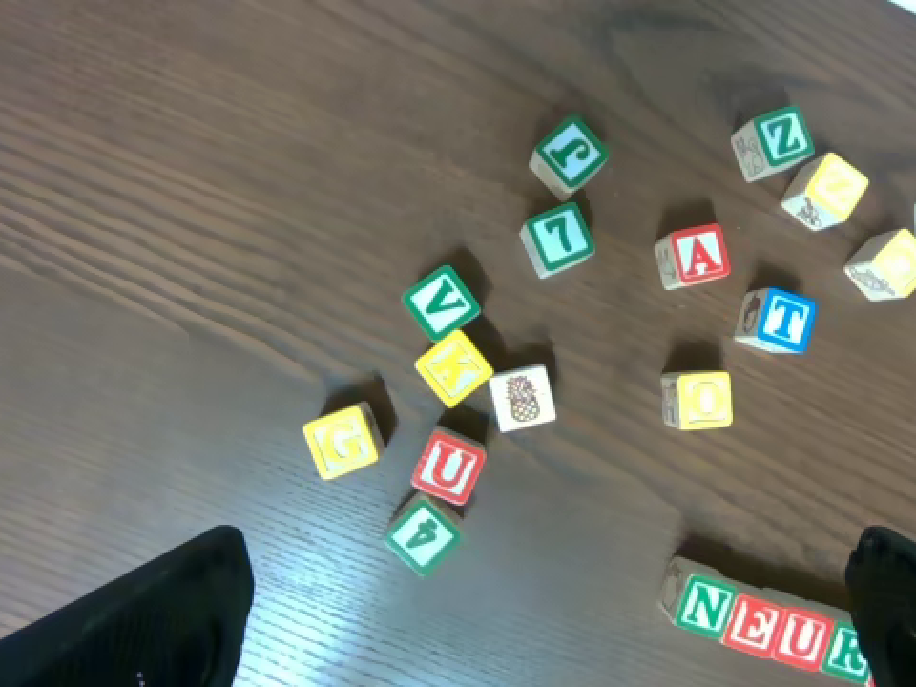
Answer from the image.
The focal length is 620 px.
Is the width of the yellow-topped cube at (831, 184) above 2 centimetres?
yes
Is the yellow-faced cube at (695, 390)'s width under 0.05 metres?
yes
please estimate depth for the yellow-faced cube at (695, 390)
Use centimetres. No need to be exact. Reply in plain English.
The z-distance from the camera to the yellow-faced cube at (695, 390) is 34 centimetres.
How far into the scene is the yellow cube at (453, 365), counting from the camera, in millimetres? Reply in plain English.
Relative to the camera, the yellow cube at (453, 365) sits at a depth of 320 millimetres.
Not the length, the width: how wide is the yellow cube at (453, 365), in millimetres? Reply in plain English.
The breadth of the yellow cube at (453, 365) is about 30 millimetres.
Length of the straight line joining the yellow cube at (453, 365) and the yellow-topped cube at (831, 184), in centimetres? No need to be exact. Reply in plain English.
The yellow cube at (453, 365) and the yellow-topped cube at (831, 184) sit about 23 centimetres from each other.
